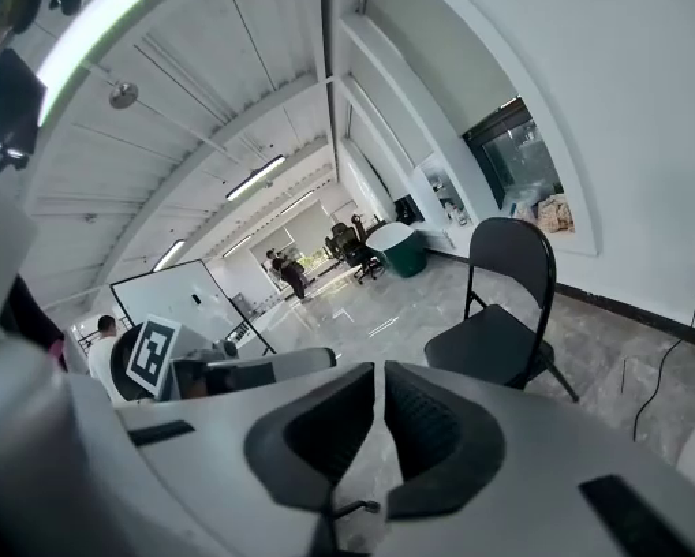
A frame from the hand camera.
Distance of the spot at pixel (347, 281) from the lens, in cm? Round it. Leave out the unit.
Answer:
459
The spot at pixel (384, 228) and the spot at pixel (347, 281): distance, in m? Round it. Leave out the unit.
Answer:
1.60
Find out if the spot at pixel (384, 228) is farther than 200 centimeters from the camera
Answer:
yes
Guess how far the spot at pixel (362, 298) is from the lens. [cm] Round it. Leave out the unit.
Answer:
319
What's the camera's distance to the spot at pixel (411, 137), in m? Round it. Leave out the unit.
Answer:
1.68
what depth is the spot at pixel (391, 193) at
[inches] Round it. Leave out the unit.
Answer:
144
